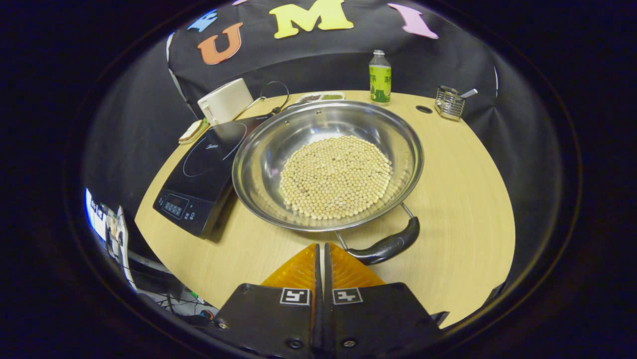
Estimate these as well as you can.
Straight-line distance, the induction cooktop at x=201, y=170 to the spot at x=302, y=263: 30.4 cm.
Depth comparison of the spot at x=302, y=263 and the pot at x=327, y=164: the farther is the pot at x=327, y=164.
The direct distance between the spot at x=429, y=188 and the pot at x=327, y=164 works out to 17.8 cm.
The range from the camera to the induction cooktop at x=201, y=170 is 27.1 cm.
Judging by eye, the spot at x=359, y=159 is 26.3 cm from the camera.
Weighing the spot at x=247, y=187 against the spot at x=386, y=82 for camera distance, the nearer is the spot at x=247, y=187.
Taking the spot at x=429, y=188 as the reference, the spot at x=290, y=134 is farther away by 8.3 cm.
The camera sees the spot at x=305, y=97 at a depth of 50.4 cm.
